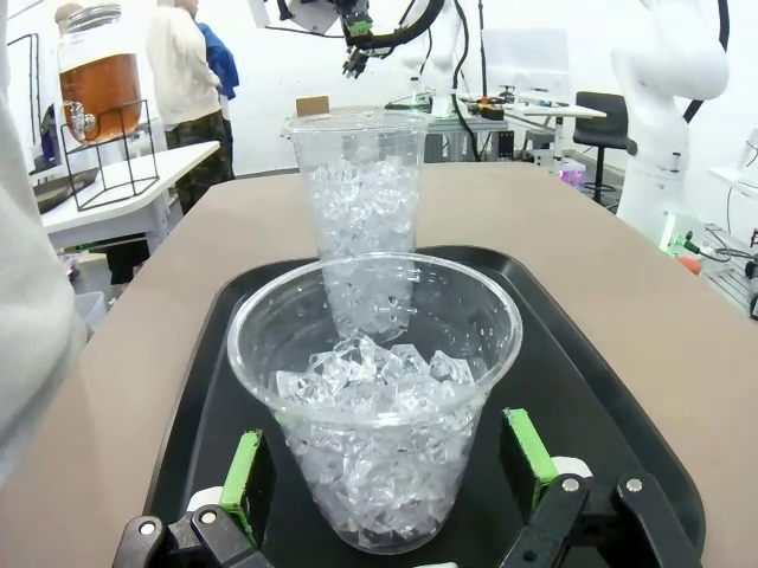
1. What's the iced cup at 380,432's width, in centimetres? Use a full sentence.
A gripper closing on the iced cup at 380,432 needs an opening of about 8.5 cm.
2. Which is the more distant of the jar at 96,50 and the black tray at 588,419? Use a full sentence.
Out of the jar at 96,50 and the black tray at 588,419, the one further from the camera is the jar.
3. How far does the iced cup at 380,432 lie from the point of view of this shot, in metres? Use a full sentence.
Along the camera's viewing axis, the iced cup at 380,432 is 0.105 m out.
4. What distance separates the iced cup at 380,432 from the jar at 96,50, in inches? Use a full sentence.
The 3D distance between the iced cup at 380,432 and the jar at 96,50 comes to 31.4 in.
